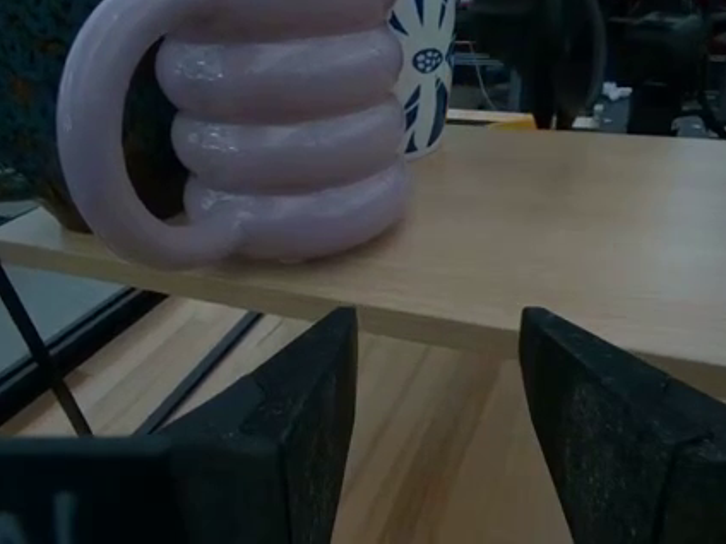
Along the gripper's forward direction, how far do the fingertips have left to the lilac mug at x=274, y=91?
7.6 cm.
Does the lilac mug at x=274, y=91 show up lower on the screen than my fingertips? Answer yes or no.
No.
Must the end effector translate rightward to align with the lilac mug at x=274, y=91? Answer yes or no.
No.
